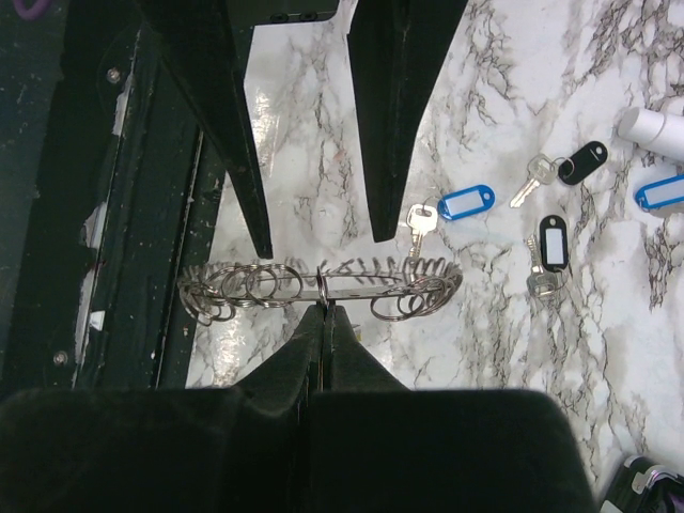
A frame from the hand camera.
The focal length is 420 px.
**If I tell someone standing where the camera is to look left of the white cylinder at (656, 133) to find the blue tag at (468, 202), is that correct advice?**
yes

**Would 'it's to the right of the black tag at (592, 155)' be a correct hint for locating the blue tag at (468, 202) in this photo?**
no

